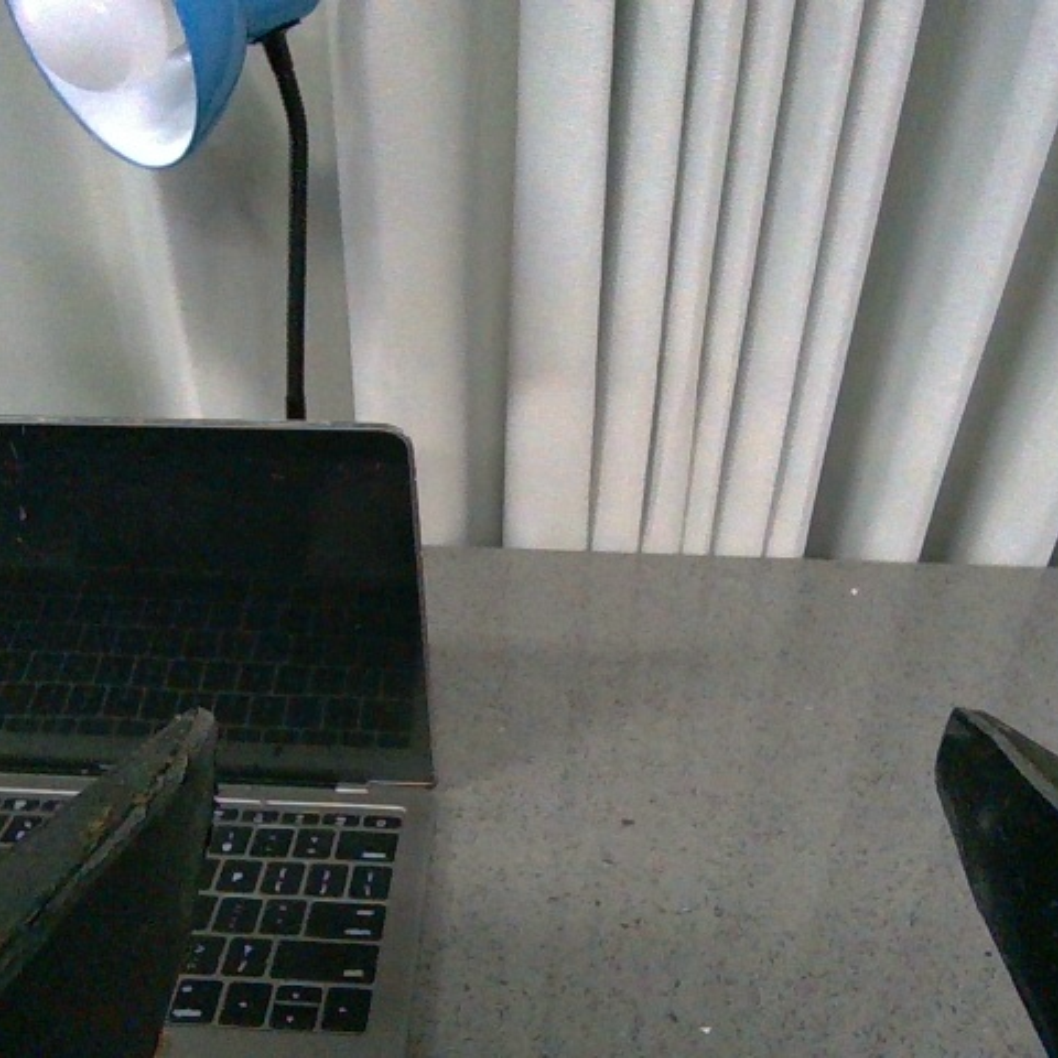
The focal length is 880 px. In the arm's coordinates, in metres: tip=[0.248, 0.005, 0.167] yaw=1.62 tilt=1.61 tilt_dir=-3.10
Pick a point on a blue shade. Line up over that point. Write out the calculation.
Blue shade: pixel (157, 69)
Spot straight below the gripper: below the picture
Gap right in the picture ≈ -0.139 m
Gap up in the picture ≈ 0.314 m
Picture right, in the arm's axes = (cos(yaw), sin(yaw)) = (cos(1.62), sin(1.62)) = (-0.049, 0.999)
Picture up, in the arm's axes = (-sin(yaw), cos(yaw)) = (-0.999, -0.049)
Move = gap right * picture right + gap up * picture up = -0.139 * (-0.049, 0.999) + 0.314 * (-0.999, -0.049) = (-0.307, -0.154) m
Goal = tip + move = (0.248, 0.005) + (-0.307, -0.154) = (-0.059, -0.149) m
Length of the move = sqrt((-0.307)^2 + (-0.154)^2) = 0.343 m
Already lined up (within 0.02 m)? 0.343 >= 0.02, so no
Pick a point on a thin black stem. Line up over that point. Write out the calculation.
Thin black stem: pixel (296, 243)
Spot straight below the gripper: below the picture
Gap right in the picture ≈ -0.110 m
Gap up in the picture ≈ 0.403 m
Picture right, in the arm's axes = (cos(yaw), sin(yaw)) = (cos(1.62), sin(1.62)) = (-0.049, 0.999)
Picture up, in the arm's axes = (-sin(yaw), cos(yaw)) = (-0.999, -0.049)
Move = gap right * picture right + gap up * picture up = -0.110 * (-0.049, 0.999) + 0.403 * (-0.999, -0.049) = (-0.397, -0.130) m
Goal = tip + move = (0.248, 0.005) + (-0.397, -0.130) = (-0.149, -0.125) m
Length of the move = sqrt((-0.397)^2 + (-0.130)^2) = 0.418 m
Already lined up (within 0.02 m)? 0.418 >= 0.02, so no
